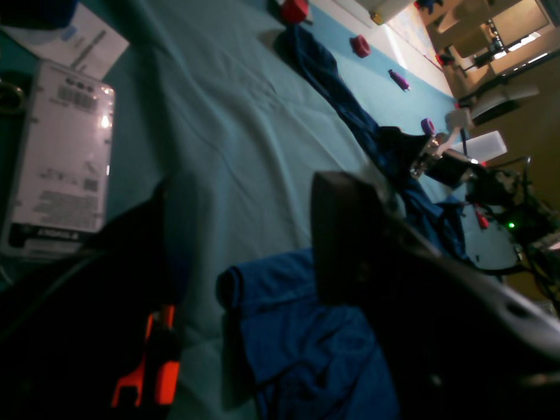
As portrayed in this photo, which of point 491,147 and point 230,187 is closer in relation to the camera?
point 230,187

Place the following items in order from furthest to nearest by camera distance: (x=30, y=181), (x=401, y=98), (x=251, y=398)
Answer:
1. (x=401, y=98)
2. (x=251, y=398)
3. (x=30, y=181)

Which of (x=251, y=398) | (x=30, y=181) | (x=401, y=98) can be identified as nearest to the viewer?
(x=30, y=181)

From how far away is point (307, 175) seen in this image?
0.395 metres

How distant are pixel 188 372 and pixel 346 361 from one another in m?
0.173

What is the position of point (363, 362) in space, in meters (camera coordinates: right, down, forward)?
(0.087, 0.161, 0.337)

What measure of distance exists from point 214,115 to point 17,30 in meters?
0.159

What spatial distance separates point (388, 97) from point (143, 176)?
25.53 inches

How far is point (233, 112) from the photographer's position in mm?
334

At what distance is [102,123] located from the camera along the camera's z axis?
0.207 m

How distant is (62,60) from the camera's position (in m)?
0.208

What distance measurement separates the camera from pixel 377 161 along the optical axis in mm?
556

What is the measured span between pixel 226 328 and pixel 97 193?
137mm

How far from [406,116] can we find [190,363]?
0.754 metres

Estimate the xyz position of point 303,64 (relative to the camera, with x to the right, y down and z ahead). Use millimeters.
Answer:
(33, -214, 472)

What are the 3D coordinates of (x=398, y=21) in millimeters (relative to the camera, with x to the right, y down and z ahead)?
(382, -611, 1051)

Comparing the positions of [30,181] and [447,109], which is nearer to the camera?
[30,181]

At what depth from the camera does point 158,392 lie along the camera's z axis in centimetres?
18.6

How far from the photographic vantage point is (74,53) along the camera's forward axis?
0.711ft

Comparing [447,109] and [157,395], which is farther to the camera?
[447,109]

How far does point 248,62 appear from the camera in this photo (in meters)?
0.383

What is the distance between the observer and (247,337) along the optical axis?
0.252m

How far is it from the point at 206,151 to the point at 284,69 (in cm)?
21.6
